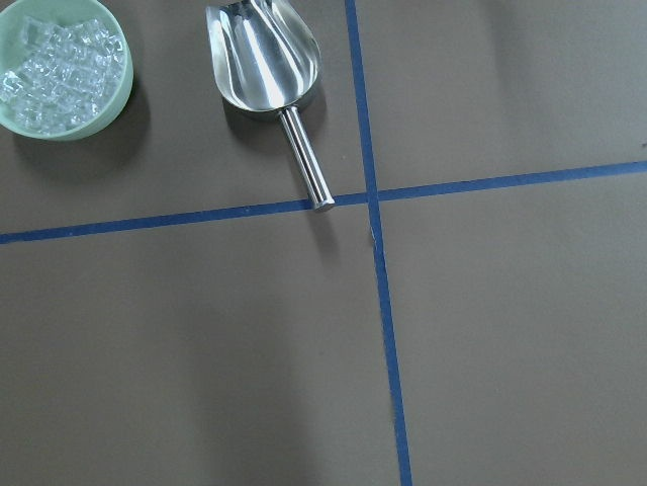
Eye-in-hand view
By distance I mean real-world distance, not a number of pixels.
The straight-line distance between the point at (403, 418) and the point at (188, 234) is 25.8 cm.
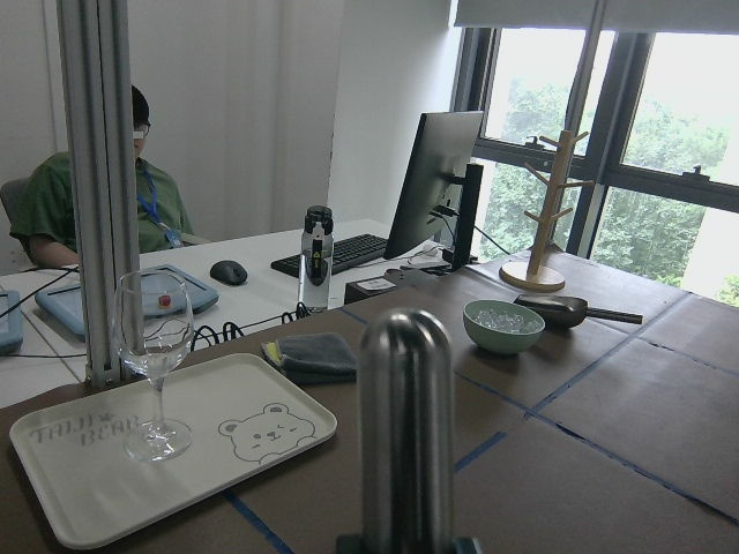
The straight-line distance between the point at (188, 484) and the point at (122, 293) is 20.3 cm.
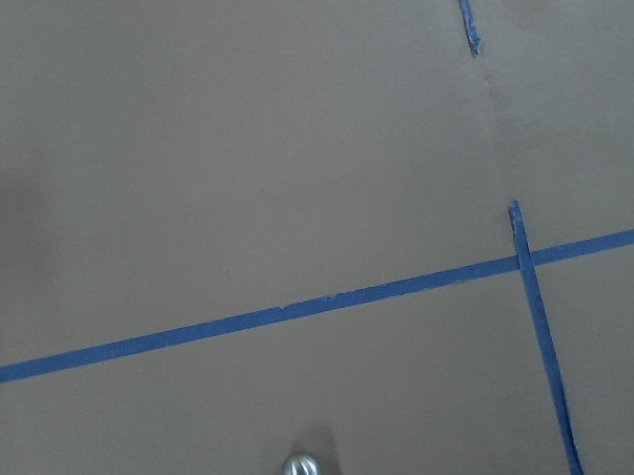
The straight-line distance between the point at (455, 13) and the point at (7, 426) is 40.0 cm.
